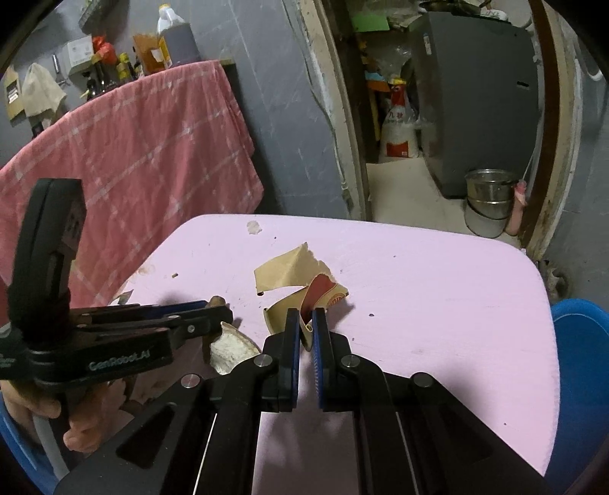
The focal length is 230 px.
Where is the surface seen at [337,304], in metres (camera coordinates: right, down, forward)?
(0.026, 0.036, 0.163)

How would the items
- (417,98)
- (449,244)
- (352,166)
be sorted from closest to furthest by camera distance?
(449,244) → (352,166) → (417,98)

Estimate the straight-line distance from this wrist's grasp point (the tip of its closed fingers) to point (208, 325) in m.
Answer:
0.064

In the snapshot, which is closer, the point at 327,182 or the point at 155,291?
the point at 155,291

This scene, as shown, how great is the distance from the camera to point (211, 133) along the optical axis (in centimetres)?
41.7

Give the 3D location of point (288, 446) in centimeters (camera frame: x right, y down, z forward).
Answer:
(-0.7, 10.8, 9.9)

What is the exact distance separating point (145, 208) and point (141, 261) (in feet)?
0.275

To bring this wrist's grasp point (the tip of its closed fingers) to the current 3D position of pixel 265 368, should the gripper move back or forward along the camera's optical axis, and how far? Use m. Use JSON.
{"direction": "back", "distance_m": 0.058}

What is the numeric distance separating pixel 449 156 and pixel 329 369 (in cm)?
102.6

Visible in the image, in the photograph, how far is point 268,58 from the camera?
0.429m

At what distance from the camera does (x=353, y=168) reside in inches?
24.48

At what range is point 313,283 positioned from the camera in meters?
0.120

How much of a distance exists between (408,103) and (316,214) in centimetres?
105.3

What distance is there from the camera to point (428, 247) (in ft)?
0.575

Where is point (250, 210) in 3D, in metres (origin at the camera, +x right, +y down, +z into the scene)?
(-0.128, -0.108, 0.570)

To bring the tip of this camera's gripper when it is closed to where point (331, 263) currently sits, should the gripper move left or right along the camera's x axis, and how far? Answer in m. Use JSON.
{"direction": "right", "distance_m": 0.023}

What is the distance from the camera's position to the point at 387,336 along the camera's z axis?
135mm

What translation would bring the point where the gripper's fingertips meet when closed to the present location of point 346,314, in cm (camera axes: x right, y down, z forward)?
(3.0, 0.5, 2.6)

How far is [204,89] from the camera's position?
14.72 inches

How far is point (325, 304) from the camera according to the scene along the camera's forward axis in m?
0.129

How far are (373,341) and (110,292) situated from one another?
0.345 meters

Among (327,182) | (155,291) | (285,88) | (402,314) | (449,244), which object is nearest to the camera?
(402,314)

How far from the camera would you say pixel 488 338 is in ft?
0.354

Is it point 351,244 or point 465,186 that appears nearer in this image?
point 351,244

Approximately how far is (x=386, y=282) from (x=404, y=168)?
4.216 feet

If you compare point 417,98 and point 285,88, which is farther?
point 417,98

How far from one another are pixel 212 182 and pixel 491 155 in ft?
3.408
